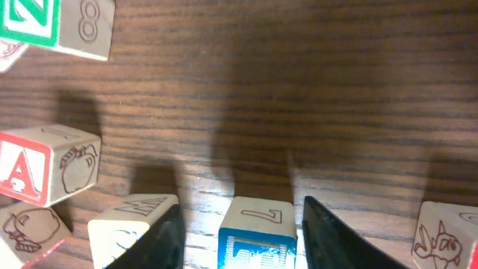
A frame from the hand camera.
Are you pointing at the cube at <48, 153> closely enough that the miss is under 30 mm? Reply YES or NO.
NO
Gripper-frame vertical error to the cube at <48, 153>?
It's 20 mm up in the gripper's frame.
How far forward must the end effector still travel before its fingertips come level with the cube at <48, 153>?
18 mm or so.
